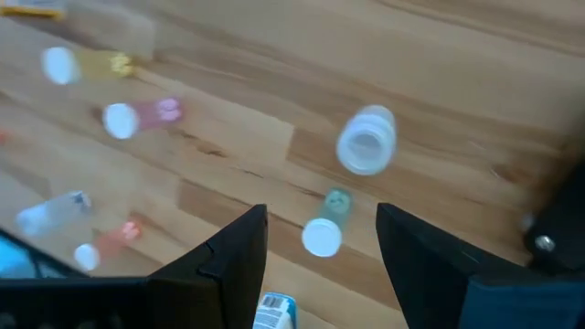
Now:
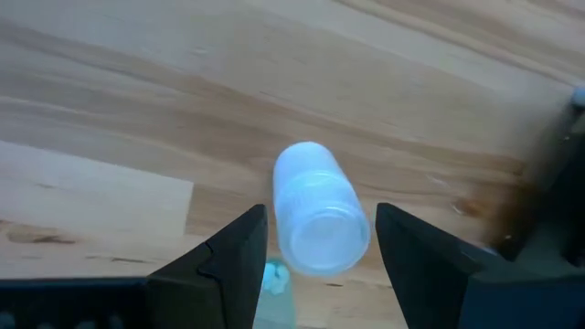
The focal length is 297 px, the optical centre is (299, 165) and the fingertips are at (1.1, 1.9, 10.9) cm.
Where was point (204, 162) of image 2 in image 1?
[303, 113]
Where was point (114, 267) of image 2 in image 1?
[243, 177]
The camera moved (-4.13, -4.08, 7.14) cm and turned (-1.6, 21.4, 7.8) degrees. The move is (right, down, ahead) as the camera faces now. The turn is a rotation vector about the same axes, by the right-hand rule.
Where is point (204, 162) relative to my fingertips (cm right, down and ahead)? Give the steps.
In image 1: (303, 113)
Lens distortion: small
Corrected for the turn = (303, 113) rotated by (1.6, -21.4, -7.8) degrees = (179, 108)
Parallax in y = 108 - 162 = -54 px
Pixels from centre = 108 - 165 = -57 px
Depth = (focal length * move down - pixels from centre * move ahead) / parallax = (297 * (-4.08) - (-57) * 7.14) / (-54) = (-1211.76 - (-406.98)) / (-54) = -804.78 / (-54) = 14.9 cm
Right of the camera = (x - centre x) * depth / focal length = (204 - 299) * 14.9 / 297 = -4.8 cm
Down from the camera = (y - centre y) * depth / focal length = (162 - 165) * 14.9 / 297 = -0.2 cm
From the fingertips = (right, down, depth) - fingertips = (-4.8, -0.2, 14.9) - (1.1, 1.9, 10.9) = (-5.9, -2.1, 4.0) cm
Between the fingers? no
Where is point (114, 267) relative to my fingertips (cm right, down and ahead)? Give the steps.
In image 1: (243, 177)
Lens distortion: small
Corrected for the turn = (243, 177) rotated by (1.6, -21.4, -7.8) degrees = (115, 187)
Parallax in y = 187 - 267 = -80 px
Pixels from centre = 187 - 165 = 22 px
Depth = (focal length * move down - pixels from centre * move ahead) / parallax = (297 * (-4.08) - 22 * 7.14) / (-80) = (-1211.76 - 157.08) / (-80) = -1368.84 / (-80) = 17.1 cm
Right of the camera ≈ -10.8 cm
Down from the camera ≈ 6.0 cm
From the fingertips = (right, down, depth) - fingertips = (-10.8, 6.0, 17.1) - (1.1, 1.9, 10.9) = (-11.9, 4.1, 6.2) cm
Between the fingers? no
